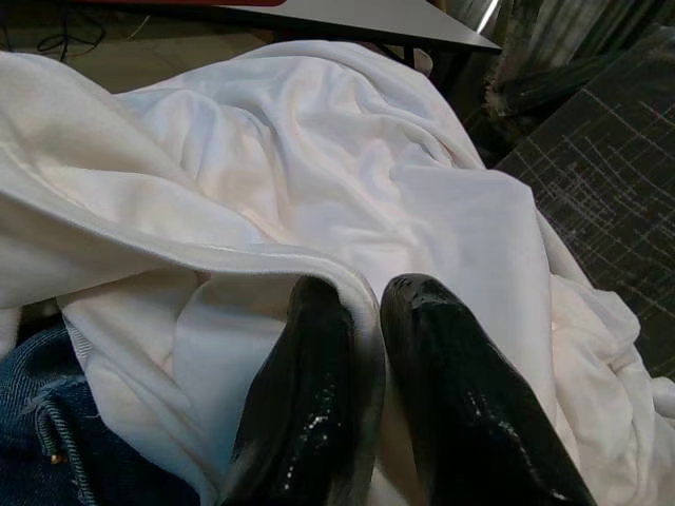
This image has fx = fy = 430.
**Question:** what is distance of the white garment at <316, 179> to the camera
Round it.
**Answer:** ~21 cm

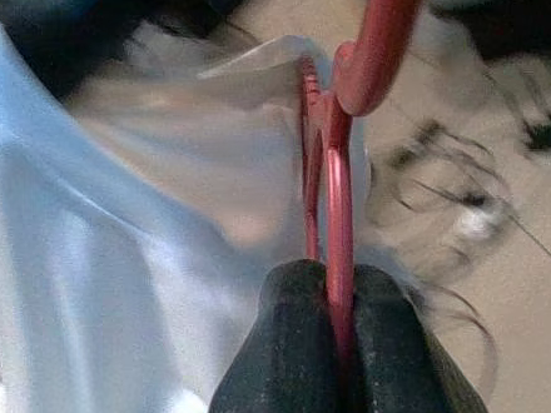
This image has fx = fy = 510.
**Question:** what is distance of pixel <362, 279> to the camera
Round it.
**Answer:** ~8 cm

